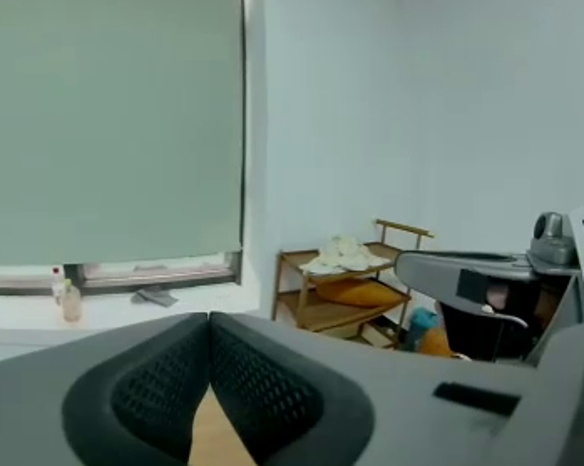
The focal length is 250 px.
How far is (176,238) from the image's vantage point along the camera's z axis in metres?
1.223

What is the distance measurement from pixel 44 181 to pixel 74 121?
1.075ft

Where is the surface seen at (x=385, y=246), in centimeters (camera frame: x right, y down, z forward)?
(56.4, 8.7, 159.5)

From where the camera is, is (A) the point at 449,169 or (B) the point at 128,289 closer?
(B) the point at 128,289

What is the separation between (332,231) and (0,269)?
193.6 centimetres

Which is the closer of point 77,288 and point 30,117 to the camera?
point 30,117

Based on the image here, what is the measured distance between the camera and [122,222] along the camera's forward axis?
105.0 cm

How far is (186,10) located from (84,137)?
83.4 centimetres

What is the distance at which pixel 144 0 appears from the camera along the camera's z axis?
76.6 cm

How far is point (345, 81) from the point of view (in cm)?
125.7

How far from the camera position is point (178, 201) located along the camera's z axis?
1170 mm

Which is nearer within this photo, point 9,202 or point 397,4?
point 9,202

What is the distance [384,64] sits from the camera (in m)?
1.386

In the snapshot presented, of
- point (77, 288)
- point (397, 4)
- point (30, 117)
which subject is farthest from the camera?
point (397, 4)

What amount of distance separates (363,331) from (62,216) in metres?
1.881

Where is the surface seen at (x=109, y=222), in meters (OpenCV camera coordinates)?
(-0.861, -0.021, 1.014)

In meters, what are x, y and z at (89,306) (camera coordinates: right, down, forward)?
(-1.013, 0.439, 1.054)

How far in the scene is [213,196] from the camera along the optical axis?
1.262 metres

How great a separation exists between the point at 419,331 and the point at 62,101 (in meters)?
2.255

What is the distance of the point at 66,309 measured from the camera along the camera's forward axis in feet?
2.904

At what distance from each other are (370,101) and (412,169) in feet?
1.956

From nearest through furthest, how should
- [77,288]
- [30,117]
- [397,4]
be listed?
[30,117] → [77,288] → [397,4]

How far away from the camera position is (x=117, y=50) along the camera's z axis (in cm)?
78.8
